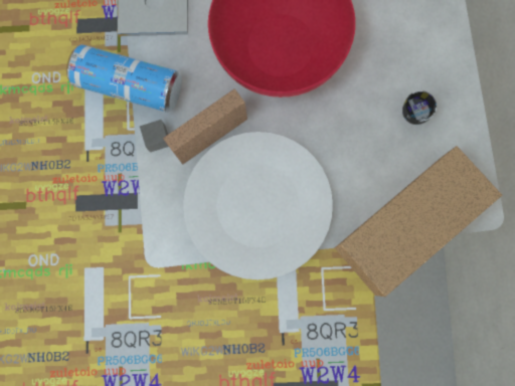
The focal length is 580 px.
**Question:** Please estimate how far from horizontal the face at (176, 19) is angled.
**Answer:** 0°

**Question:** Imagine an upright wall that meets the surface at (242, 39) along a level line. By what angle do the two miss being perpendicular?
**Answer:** 33°

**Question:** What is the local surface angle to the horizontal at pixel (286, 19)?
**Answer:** 2°

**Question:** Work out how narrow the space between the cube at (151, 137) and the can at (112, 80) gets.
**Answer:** 11 millimeters

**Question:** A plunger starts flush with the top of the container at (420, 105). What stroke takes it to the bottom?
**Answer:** 24 millimeters

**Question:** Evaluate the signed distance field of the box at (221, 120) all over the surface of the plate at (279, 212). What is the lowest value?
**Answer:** 7 millimeters

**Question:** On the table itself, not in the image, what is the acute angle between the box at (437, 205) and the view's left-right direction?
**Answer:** 40°

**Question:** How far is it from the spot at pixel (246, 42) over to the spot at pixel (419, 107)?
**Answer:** 237 millimeters

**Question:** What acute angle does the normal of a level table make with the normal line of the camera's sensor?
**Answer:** 9°

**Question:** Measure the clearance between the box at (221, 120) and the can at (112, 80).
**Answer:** 40 millimeters

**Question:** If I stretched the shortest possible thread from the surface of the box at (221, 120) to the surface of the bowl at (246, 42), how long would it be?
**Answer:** 11 millimeters

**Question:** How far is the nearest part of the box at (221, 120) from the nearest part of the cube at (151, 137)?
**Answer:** 9 millimeters

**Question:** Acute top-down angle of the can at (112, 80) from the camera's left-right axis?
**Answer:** 16°

